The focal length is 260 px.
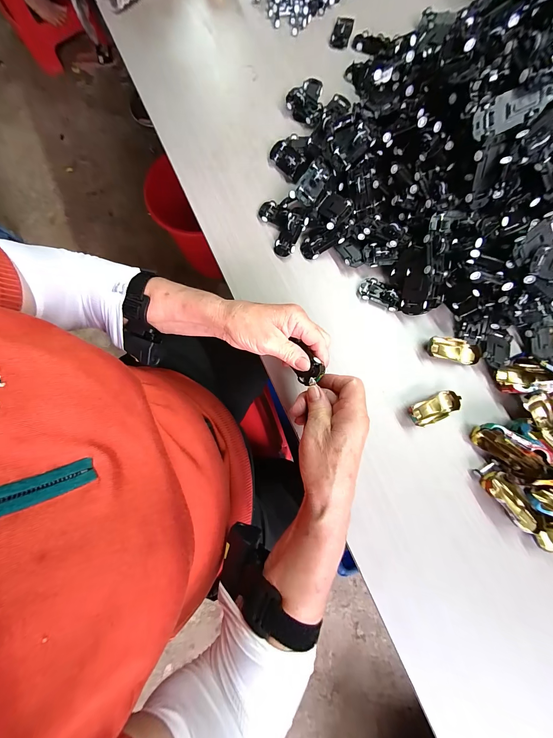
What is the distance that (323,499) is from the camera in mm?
212

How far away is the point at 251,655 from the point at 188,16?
888mm

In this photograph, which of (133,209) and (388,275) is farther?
(133,209)

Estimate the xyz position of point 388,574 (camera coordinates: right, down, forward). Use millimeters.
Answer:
(127, 236, 296)

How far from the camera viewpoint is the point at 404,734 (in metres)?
0.84

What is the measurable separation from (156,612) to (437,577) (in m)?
0.30

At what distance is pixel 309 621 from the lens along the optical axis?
20.5cm

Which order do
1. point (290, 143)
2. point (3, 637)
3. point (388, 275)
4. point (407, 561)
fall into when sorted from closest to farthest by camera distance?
point (3, 637) → point (407, 561) → point (388, 275) → point (290, 143)

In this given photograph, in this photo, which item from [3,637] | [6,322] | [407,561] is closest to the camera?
[3,637]

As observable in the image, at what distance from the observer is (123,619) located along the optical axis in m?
0.14

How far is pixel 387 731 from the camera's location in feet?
2.78

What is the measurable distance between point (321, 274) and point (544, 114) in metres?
0.26

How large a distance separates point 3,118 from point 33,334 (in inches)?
74.24

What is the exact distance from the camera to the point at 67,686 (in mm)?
116

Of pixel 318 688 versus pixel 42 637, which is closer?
pixel 42 637

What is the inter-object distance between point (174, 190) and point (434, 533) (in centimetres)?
104.7

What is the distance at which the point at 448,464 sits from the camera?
1.065ft

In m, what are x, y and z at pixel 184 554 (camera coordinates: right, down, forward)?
(-0.072, 0.144, 0.195)

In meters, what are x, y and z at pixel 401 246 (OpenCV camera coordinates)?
(0.160, -0.158, 0.342)

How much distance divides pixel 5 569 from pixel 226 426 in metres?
0.27

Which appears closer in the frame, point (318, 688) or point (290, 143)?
point (290, 143)

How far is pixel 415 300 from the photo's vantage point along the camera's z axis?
341 mm

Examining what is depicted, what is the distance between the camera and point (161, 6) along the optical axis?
0.45 m
